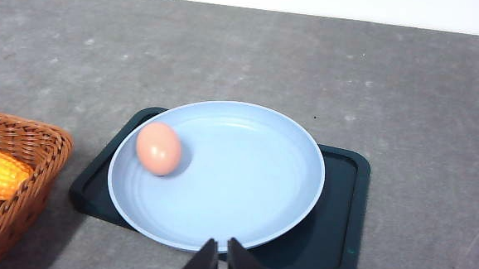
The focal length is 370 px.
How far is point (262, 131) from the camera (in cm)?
40.8
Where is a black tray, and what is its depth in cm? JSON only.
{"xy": [314, 256], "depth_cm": 31.0}
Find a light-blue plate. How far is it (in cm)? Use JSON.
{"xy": [248, 179], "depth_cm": 36.9}
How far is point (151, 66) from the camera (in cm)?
54.7
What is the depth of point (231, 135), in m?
0.412
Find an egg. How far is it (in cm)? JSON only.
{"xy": [157, 140], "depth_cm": 35.4}
